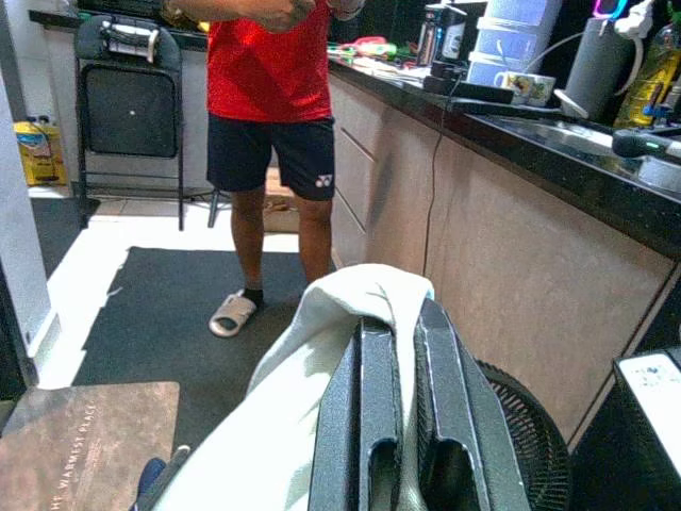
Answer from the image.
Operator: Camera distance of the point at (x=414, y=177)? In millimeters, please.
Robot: 1091 millimeters
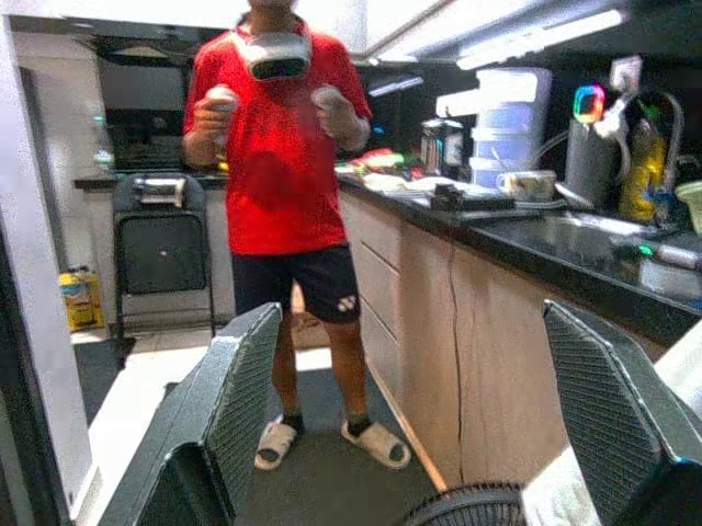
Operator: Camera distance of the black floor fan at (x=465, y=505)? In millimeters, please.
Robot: 517 millimeters
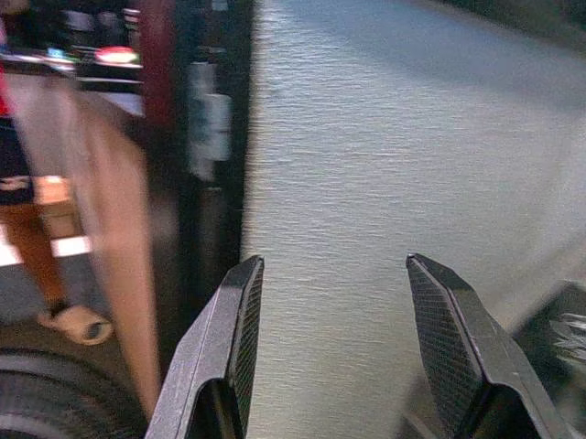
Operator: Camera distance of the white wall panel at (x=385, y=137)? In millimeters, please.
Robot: 323 millimeters
